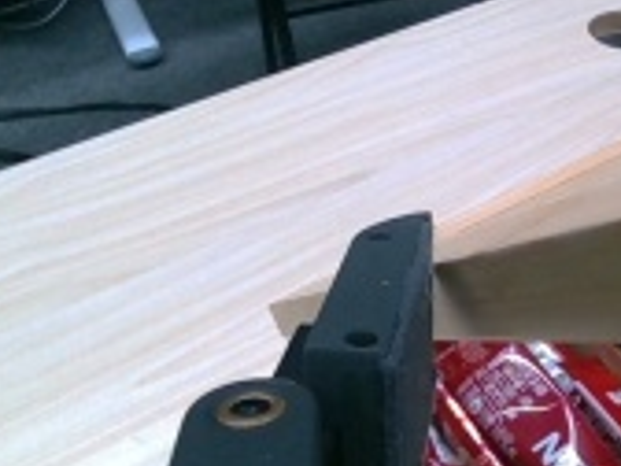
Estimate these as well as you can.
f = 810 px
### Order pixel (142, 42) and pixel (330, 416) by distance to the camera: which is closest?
pixel (330, 416)

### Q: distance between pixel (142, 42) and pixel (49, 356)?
about 149cm

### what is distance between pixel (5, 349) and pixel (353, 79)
about 23cm

